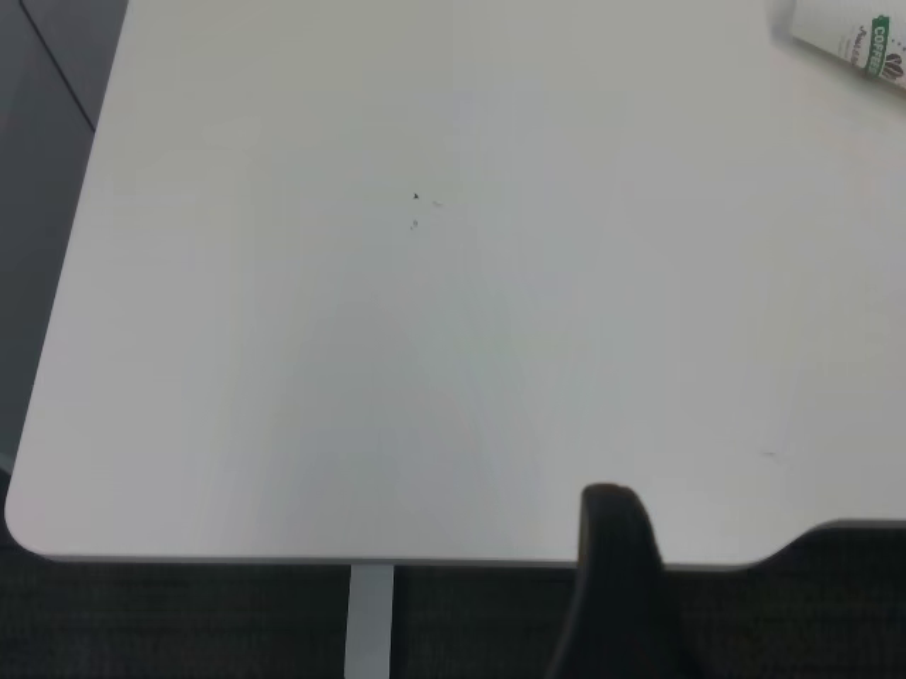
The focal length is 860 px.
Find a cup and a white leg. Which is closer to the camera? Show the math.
Cup: pixel (858, 36), depth ~ 56.9 cm
White leg: pixel (373, 623), depth ~ 120.6 cm
Comparison: 56.9 < 120.6
Closer to the camera: cup
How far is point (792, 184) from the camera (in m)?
0.563
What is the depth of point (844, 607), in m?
1.228
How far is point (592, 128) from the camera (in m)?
0.582
